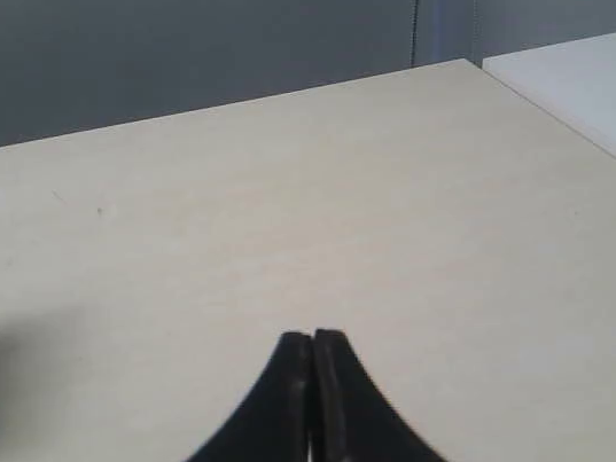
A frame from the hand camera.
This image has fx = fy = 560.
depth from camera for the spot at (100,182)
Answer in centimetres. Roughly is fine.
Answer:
54 cm.
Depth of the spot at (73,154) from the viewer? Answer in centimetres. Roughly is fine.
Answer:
59 cm.
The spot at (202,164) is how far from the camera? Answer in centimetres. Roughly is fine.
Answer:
55 cm.
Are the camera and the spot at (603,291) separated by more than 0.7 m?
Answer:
No.
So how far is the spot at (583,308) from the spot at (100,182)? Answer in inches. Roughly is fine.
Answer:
17 in.
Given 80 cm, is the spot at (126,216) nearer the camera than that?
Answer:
Yes.
